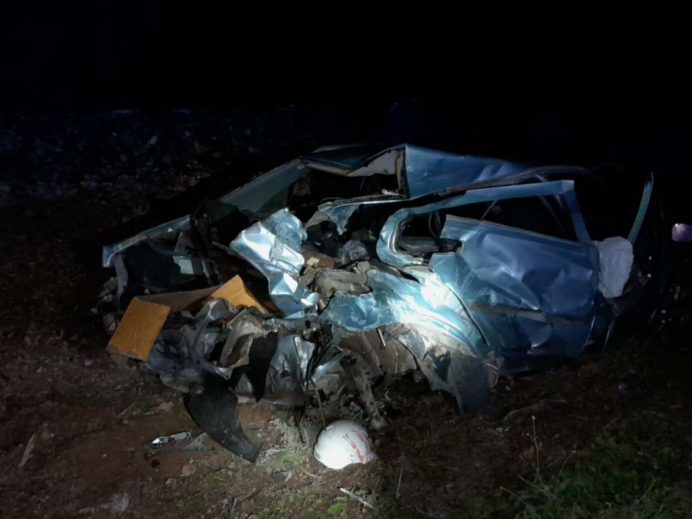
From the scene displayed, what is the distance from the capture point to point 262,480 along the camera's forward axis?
2796 millimetres

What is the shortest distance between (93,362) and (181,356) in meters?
0.80

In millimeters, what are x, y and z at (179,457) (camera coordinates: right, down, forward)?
(-848, 1005, 2908)

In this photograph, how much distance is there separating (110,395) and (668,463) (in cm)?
297

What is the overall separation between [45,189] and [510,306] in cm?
419

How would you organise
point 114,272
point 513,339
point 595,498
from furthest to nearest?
1. point 114,272
2. point 513,339
3. point 595,498

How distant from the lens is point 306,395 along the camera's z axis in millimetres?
3071

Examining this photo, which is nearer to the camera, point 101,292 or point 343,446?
point 343,446

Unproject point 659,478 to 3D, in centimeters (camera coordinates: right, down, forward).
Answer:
(146, 102, 263)

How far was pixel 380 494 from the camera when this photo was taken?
2.70 meters

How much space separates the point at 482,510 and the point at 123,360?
2.07 meters

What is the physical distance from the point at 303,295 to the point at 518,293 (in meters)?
1.12

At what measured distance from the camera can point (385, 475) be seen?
2.79m

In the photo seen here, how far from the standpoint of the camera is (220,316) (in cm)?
300

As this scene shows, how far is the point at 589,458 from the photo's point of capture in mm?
2784

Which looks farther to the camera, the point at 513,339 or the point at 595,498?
the point at 513,339

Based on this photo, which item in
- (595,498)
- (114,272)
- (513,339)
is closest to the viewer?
(595,498)

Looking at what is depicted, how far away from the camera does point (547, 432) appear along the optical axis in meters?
2.96

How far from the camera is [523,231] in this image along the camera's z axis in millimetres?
2879

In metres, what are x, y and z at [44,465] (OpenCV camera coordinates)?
(-1.49, 1.01, 2.83)

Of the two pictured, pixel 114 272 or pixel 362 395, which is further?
pixel 114 272

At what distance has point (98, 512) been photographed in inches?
103

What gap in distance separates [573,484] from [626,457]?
339 mm
